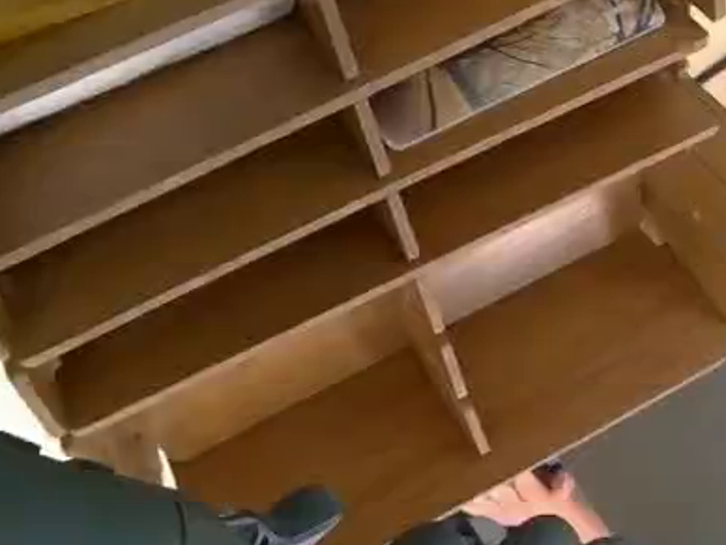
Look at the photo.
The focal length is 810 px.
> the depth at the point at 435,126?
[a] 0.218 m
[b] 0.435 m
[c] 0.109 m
[a]
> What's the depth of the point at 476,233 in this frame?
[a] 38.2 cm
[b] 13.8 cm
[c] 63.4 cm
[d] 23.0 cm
[d]
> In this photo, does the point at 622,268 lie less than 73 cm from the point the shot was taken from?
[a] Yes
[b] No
[a]
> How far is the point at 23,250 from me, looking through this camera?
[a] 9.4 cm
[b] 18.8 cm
[b]
